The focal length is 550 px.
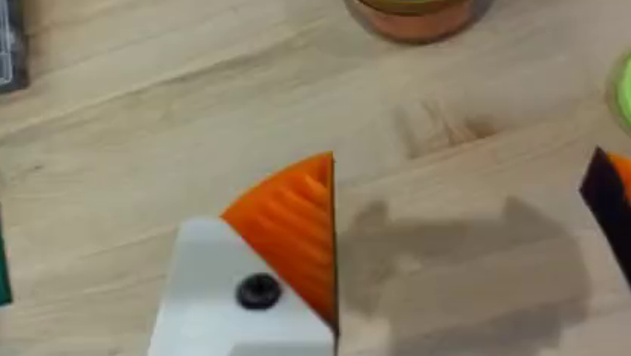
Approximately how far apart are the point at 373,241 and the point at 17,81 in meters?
0.31

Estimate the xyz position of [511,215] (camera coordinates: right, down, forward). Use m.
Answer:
(0.132, 0.025, 0.371)

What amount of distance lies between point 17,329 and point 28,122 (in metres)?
0.16

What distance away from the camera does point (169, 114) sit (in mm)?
435

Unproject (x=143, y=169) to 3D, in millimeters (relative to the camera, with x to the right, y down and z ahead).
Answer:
(-133, -6, 430)

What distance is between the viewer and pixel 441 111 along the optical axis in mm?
390

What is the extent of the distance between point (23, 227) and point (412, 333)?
0.31 meters

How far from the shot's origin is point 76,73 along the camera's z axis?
0.45 metres

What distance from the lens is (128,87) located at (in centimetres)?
44.4

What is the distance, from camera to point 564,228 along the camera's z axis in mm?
365

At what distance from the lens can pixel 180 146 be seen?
1.406 feet

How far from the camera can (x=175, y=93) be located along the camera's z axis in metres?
0.44

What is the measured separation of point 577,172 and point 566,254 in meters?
0.06

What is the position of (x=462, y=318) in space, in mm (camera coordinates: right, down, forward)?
(100, 95, 375)

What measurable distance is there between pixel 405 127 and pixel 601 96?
0.435 ft

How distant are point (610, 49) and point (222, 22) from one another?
28.5 cm

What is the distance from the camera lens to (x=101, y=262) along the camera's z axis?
0.42m

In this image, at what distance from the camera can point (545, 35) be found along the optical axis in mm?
384
